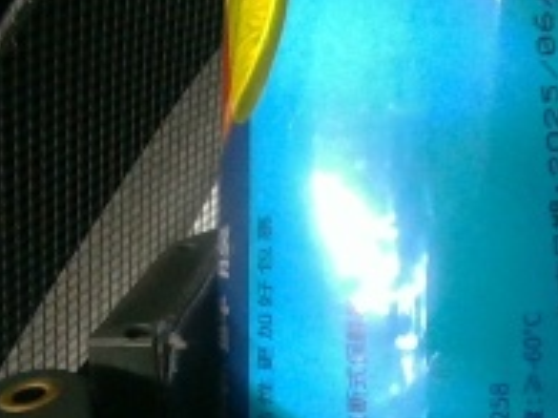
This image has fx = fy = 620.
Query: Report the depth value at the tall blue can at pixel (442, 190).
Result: Looks like 6.1 cm.
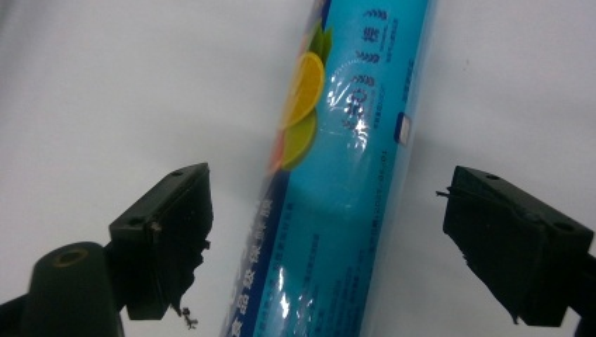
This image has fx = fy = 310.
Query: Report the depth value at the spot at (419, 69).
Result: Looks like 12.5 cm.
